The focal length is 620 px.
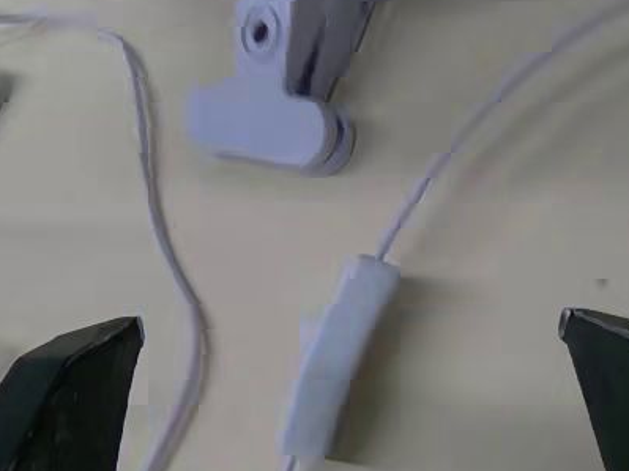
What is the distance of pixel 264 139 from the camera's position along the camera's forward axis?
208 mm

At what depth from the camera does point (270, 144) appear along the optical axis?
207 mm

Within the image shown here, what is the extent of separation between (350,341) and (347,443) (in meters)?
0.029

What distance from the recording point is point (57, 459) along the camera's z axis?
6.6cm

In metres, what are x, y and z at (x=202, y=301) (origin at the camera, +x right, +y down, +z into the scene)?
(-0.038, 0.023, 0.211)

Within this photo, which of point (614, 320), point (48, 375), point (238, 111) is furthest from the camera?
point (238, 111)

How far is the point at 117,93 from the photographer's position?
0.291 m

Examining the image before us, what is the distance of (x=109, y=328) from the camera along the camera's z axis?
9.0cm

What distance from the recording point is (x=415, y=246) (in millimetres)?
181

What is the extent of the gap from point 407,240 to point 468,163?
0.029 metres

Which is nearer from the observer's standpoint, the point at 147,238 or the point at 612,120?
the point at 612,120

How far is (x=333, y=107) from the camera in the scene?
22.3 centimetres

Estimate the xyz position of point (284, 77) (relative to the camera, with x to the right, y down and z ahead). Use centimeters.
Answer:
(-1.0, -5.0, 20.1)

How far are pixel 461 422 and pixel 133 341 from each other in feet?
0.302

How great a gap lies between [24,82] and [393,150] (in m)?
0.236

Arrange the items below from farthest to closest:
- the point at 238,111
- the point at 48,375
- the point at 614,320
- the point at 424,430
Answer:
the point at 238,111
the point at 424,430
the point at 614,320
the point at 48,375

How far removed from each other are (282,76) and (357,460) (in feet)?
0.390

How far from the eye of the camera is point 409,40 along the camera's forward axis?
22.1cm

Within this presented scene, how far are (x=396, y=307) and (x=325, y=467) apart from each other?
0.048 meters

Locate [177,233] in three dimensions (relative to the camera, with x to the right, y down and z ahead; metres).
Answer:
(-0.051, 0.000, 0.231)

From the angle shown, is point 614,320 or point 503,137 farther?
point 503,137

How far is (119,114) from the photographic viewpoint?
284mm
